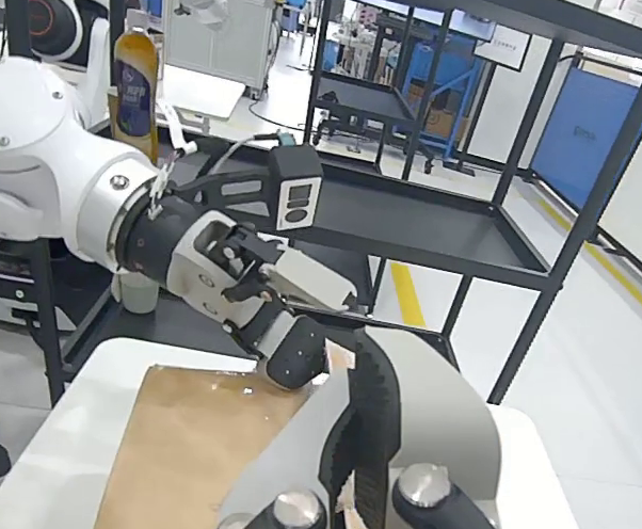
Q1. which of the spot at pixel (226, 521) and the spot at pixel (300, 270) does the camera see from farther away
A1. The spot at pixel (300, 270).

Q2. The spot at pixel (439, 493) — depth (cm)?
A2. 7.4 cm.

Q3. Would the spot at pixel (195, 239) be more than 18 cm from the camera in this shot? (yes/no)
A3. Yes.

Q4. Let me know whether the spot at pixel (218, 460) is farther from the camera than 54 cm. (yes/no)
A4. No.

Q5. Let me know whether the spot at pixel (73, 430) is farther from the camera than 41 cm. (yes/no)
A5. Yes.

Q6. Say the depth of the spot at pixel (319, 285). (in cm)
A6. 28.9 cm.

